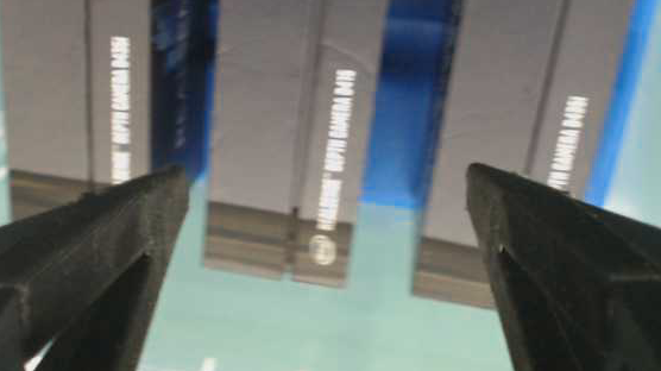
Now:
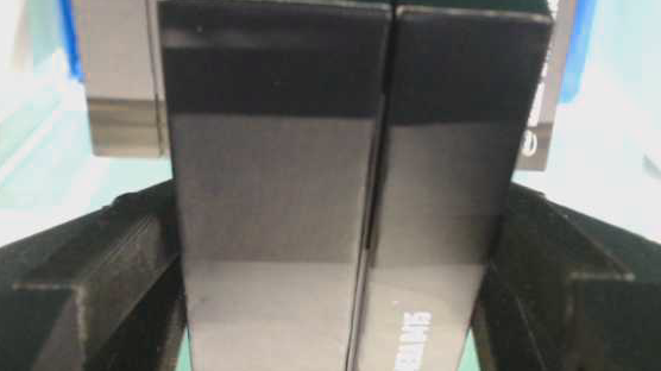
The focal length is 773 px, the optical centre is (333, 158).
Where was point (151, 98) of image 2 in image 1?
[84, 178]
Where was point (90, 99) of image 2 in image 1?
[15, 173]
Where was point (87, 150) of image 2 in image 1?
hidden
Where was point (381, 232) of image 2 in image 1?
out of view
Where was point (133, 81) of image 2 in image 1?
[65, 157]
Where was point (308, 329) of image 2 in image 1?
out of view
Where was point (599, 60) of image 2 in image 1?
[626, 185]
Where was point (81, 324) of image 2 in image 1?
on the gripper
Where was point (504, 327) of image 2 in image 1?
on the gripper
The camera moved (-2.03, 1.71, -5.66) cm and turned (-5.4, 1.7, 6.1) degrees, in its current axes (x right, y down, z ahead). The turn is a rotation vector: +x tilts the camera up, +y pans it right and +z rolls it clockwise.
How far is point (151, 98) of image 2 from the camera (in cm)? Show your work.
Same point in image 1: (84, 178)
Lens distortion: small
With the camera's turn undone = (84, 178) rotated by (5.4, -1.7, -6.1) degrees = (58, 133)
Shift in x = 58 - 151 = -93 px
Pixels from centre = 58 - 333 = -275 px
Depth = (focal length × move right - pixels from centre × move ahead) / shift = (773 × (-2.03) - (-275) × (-5.66)) / (-93) = (-1569.19 - 1556.5) / (-93) = -3125.69 / (-93) = 33.6 cm
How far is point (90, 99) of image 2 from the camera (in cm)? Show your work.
Same point in image 1: (15, 173)
Lens distortion: small
With the camera's turn undone = (15, 173) rotated by (5.4, -1.7, -6.1) degrees = (-13, 135)
Shift in x = -13 - 90 = -103 px
Pixels from centre = -13 - 333 = -346 px
Depth = (focal length × move right - pixels from centre × move ahead) / shift = (773 × (-2.03) - (-346) × (-5.66)) / (-103) = (-1569.19 - 1958.36) / (-103) = -3527.55 / (-103) = 34.2 cm
